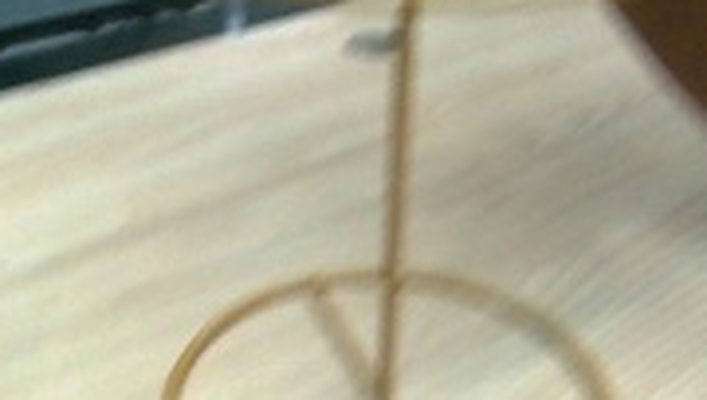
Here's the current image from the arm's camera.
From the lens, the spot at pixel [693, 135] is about 50.3 centimeters away.
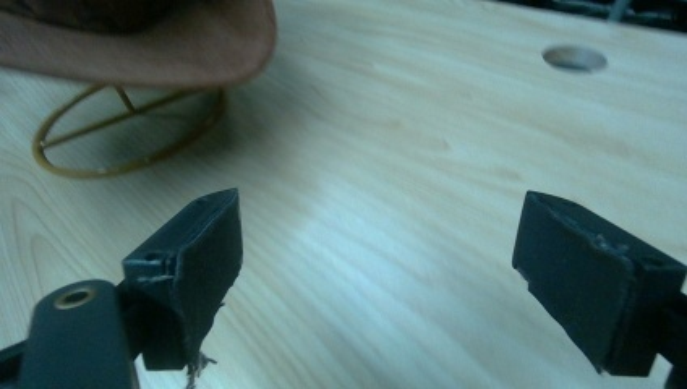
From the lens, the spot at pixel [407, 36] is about 36.9 centimeters away.
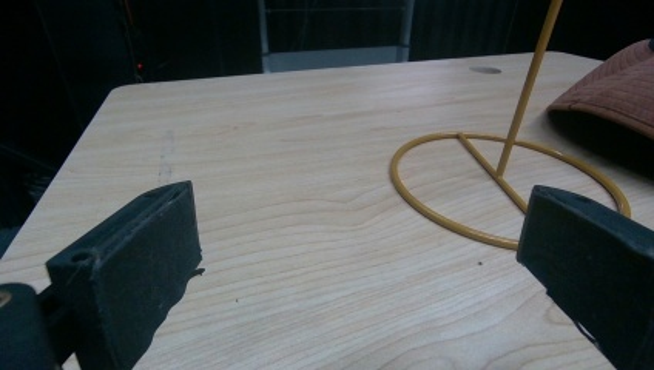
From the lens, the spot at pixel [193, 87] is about 46.2 centimeters away.
